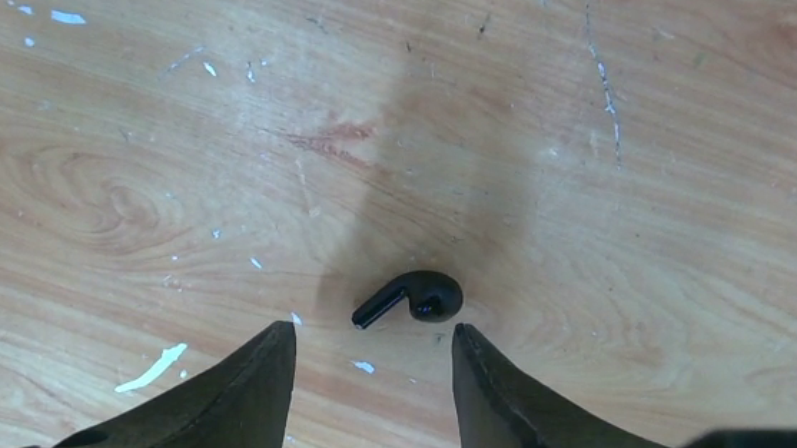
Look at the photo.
* **gripper tip distance to the black earbud at (x=437, y=298):** 2.2 cm
